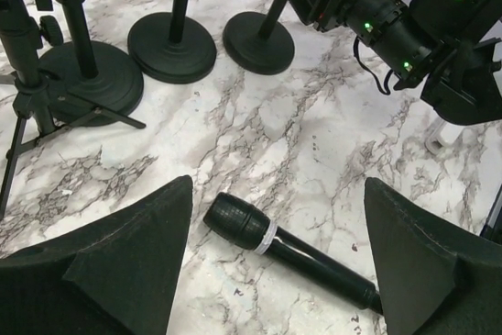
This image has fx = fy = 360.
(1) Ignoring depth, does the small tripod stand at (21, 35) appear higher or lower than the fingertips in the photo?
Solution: Higher.
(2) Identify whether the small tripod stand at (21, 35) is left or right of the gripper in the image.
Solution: Left.
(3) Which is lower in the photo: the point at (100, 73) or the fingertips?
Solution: The fingertips.
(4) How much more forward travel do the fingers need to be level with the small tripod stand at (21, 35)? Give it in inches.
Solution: About 5.1 inches.
